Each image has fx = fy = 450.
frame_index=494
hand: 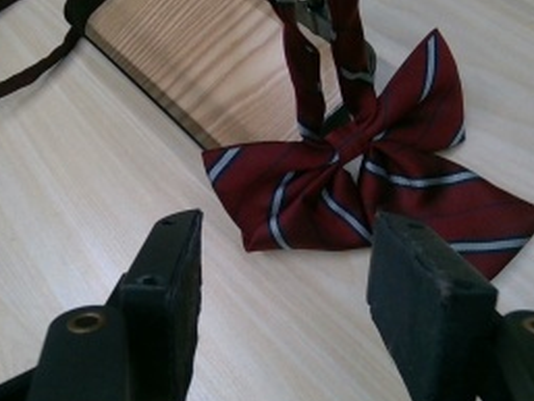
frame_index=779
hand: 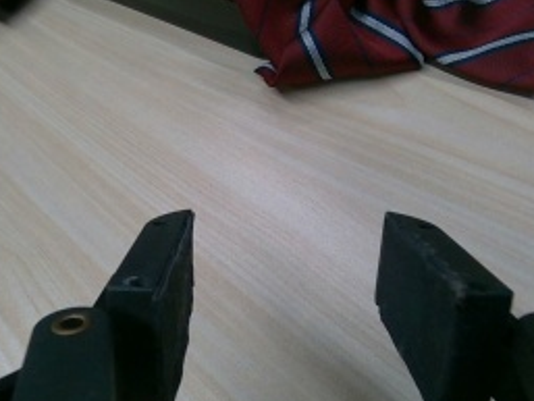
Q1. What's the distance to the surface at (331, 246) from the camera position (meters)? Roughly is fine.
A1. 0.16 m

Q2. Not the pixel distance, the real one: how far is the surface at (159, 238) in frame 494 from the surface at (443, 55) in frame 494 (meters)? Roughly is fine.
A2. 0.18 m

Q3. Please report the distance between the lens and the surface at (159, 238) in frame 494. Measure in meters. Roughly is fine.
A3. 0.09 m

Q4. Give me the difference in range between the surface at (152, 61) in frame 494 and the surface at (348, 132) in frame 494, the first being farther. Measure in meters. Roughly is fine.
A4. 0.08 m

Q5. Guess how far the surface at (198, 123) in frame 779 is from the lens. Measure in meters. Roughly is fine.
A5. 0.21 m

